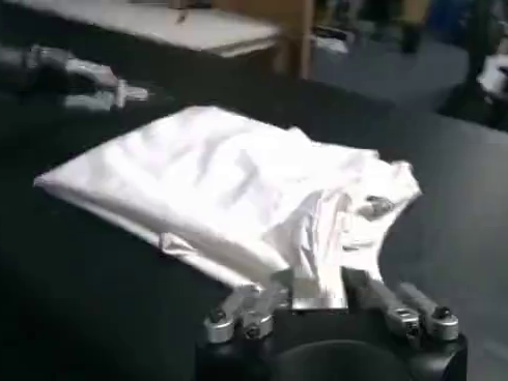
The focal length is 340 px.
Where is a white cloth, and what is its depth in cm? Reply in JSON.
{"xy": [253, 200], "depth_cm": 29.6}
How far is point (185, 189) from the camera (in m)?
0.302
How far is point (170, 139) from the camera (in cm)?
36.8
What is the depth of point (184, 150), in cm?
35.2
